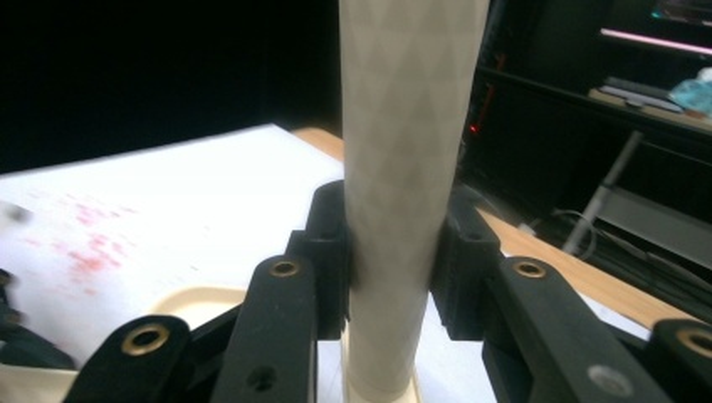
Q1. Work out how far the spot at (620, 31) is from the camera's viewpoint. In centimetres, please.
A1. Estimated at 141.3 cm.

Q2. Tell me which of the pale handle shaft at pixel (403, 168) and the spot at (652, 51) is more distant from the lens.
A2. The more distant is the spot at (652, 51).

Q3. How far back from the lens is the spot at (269, 101)? In centimetres, please.
A3. Its depth is about 134.6 cm.

Q4. Say the depth of the spot at (378, 140). In centimetres, please.
A4. Looks like 6.9 cm.

Q5. What depth would a depth sensor at the camera report for the spot at (215, 212)? In centimetres, please.
A5. 38.3 cm from the camera.

Q6. What distance separates the spot at (365, 54) from the pale handle shaft at pixel (403, 168)? In centimetres, please.
A6. 2.2 cm

Q7. Tell me the distance from the viewpoint to the spot at (366, 346). In centimetres, please.
A7. Approximately 10.9 cm.

Q8. What's the depth to the spot at (365, 54)? In centimetres, please.
A8. The spot at (365, 54) sits about 6.2 cm away.

